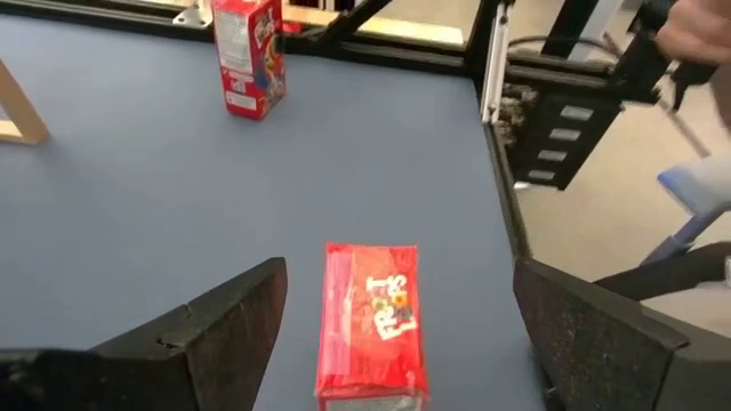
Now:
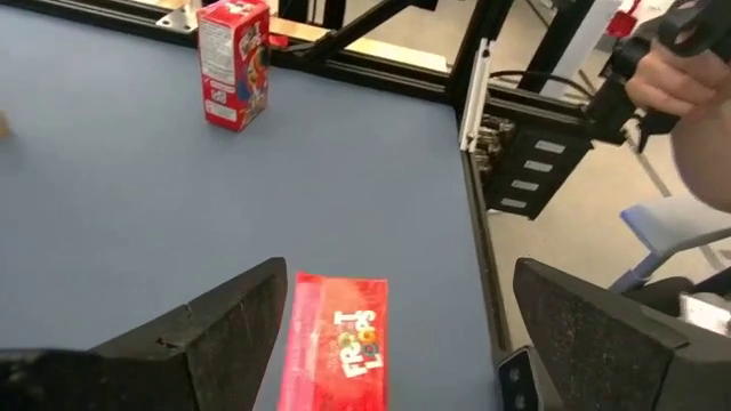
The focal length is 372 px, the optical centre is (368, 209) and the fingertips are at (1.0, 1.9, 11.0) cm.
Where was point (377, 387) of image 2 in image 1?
[413, 348]
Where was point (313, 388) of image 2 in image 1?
[349, 351]
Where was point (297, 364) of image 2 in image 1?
[333, 329]
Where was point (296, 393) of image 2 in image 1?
[334, 356]
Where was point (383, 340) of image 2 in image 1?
[416, 303]
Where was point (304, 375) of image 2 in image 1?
[340, 338]
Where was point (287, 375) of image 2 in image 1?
[324, 339]
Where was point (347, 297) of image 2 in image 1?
[378, 264]
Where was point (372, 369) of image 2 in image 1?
[407, 331]
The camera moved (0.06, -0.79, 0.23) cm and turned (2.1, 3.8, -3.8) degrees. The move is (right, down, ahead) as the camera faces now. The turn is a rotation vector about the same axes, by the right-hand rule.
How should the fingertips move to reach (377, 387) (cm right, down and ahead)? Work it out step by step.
In image 1: (413, 348)
Lens distortion: small
Corrected for the turn = (413, 348) rotated by (-2.1, -3.8, 3.8) degrees = (379, 365)
Disparity in y = 365 − 387 = -22 px
Pixels from centre = 365 − 209 = 156 px
Depth = (focal length × move down − pixels from centre × move ahead) / disparity = (372 × (-0.79) − 156 × 0.23) / (-22) = (-293.88 − 35.88) / (-22) = -329.76 / (-22) = 15.0 cm
Right of the camera = (x − centre x) × depth / focal length = (377 − 368) × 15.0 / 372 = 0.4 cm
Down from the camera = (y − centre y) × depth / focal length = (387 − 209) × 15.0 / 372 = 7.2 cm
Offset = (right, down, depth) − fingertips = (0.4, 7.2, 15.0) − (1.0, 1.9, 11.0) = (-0.6, 5.3, 4.0) cm
If I closed now, would that point be between the fingertips? no
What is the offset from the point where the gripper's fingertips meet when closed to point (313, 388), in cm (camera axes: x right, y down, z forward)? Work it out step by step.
In image 1: (349, 351)
Lens distortion: small
Corrected for the turn = (349, 351) rotated by (-2.1, -3.8, 3.8) degrees = (314, 365)
Disparity in y = 365 − 388 = -23 px
Pixels from centre = 365 − 209 = 156 px
Depth = (focal length × move down − pixels from centre × move ahead) / disparity = (372 × (-0.79) − 156 × 0.23) / (-23) = (-293.88 − 35.88) / (-23) = -329.76 / (-23) = 14.3 cm
Right of the camera = (x − centre x) × depth / focal length = (313 − 368) × 14.3 / 372 = -2.1 cm
Down from the camera = (y − centre y) × depth / focal length = (388 − 209) × 14.3 / 372 = 6.9 cm
Offset = (right, down, depth) − fingertips = (-2.1, 6.9, 14.3) − (1.0, 1.9, 11.0) = (-3.1, 5.0, 3.3) cm
If I closed now, would that point be between the fingertips? no
